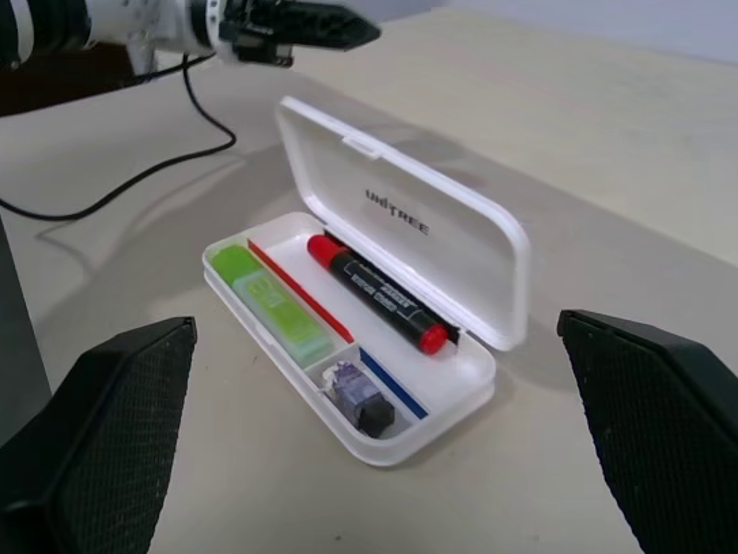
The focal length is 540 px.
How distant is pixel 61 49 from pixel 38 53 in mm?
16

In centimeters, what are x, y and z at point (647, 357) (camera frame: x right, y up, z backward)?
(3.9, -1.1, -7.7)

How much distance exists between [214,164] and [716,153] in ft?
1.50

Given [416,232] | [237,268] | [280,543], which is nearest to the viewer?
[280,543]

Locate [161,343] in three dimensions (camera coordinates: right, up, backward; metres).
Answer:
(-0.033, -0.011, -0.083)

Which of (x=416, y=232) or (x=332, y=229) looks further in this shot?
(x=332, y=229)

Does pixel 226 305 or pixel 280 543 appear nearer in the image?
pixel 280 543

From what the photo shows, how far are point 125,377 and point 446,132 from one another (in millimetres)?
523

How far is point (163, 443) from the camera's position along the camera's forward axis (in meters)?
0.08

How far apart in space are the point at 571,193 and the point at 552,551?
308 millimetres

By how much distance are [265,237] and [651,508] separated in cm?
33.7

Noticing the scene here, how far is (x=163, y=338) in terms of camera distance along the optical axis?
8.4 centimetres

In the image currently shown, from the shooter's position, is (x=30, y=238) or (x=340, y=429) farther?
(x=30, y=238)

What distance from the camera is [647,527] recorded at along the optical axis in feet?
0.25

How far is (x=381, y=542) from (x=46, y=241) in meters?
0.35

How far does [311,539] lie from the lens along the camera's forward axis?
0.22 meters

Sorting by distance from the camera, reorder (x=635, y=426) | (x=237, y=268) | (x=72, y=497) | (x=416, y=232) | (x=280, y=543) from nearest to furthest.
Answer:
(x=72, y=497)
(x=635, y=426)
(x=280, y=543)
(x=416, y=232)
(x=237, y=268)

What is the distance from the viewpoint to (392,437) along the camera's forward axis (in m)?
0.26

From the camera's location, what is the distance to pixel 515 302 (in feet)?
0.81

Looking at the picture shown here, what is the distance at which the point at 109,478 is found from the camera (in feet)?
0.20

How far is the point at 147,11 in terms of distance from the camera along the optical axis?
35.1 centimetres

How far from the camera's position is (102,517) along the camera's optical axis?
0.06 m

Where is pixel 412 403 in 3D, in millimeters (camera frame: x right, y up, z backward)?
(22, -64, -271)
